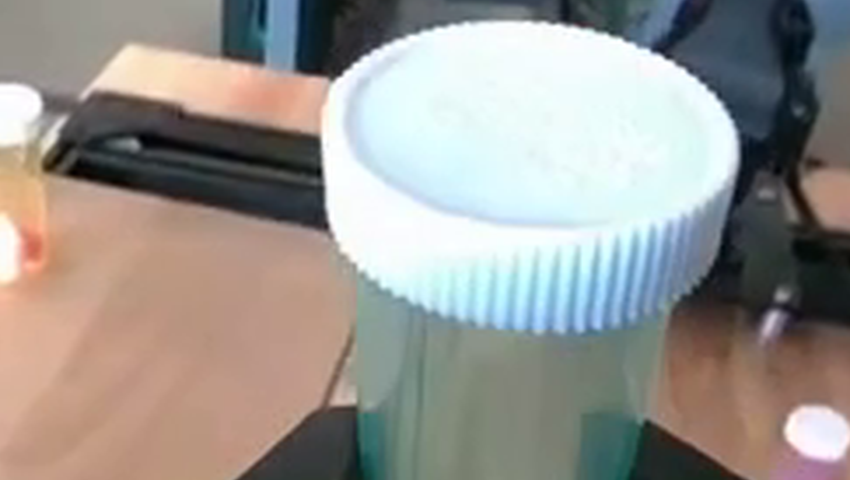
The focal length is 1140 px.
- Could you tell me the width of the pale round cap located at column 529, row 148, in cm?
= 2.6
